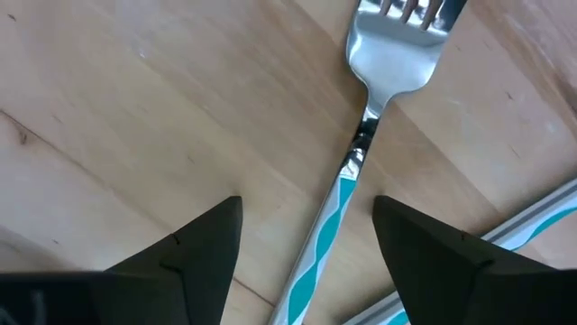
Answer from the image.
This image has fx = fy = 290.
> Tell me how to nudge the arm so it's aiming right at the fork located at (361, 143). [cm]
right 1.4 centimetres, up 2.8 centimetres
